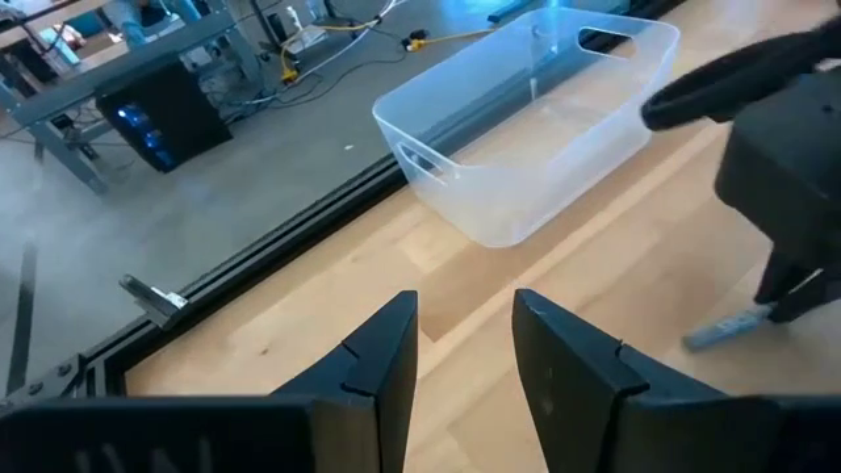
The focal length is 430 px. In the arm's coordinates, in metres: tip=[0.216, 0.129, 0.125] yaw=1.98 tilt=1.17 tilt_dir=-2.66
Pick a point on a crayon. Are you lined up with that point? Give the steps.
Crayon: pixel (728, 326)
Spot straight below the gripper: below the image
Gap right in the image ≈ 0.134 m
Gap up in the image ≈ 0.068 m
Image right, in the arm's axes = (cos(yaw), sin(yaw)) = (cos(1.98), sin(1.98)) = (-0.398, 0.917)
Image up, in the arm's axes = (-sin(yaw), cos(yaw)) = (-0.917, -0.398)
Move = gap right × image right + gap up × image up = 0.134 × (-0.398, 0.917) + 0.068 × (-0.917, -0.398) = (-0.116, 0.096) m
Target = tip + move = (0.216, 0.129) + (-0.116, 0.096) = (0.100, 0.225) m
Length of the move = √((-0.116)² + 0.096²) = 0.151 m
Lined up (within 0.02 m)? 0.151 ≥ 0.02, so no
